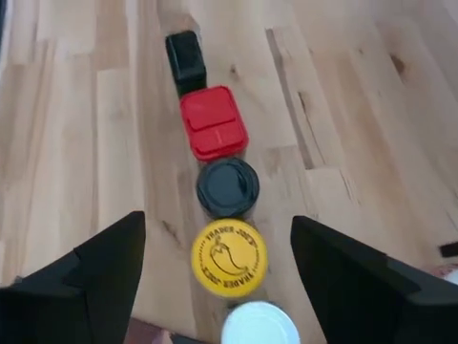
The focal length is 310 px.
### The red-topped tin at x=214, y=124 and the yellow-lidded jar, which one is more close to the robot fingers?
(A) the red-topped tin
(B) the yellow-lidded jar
B

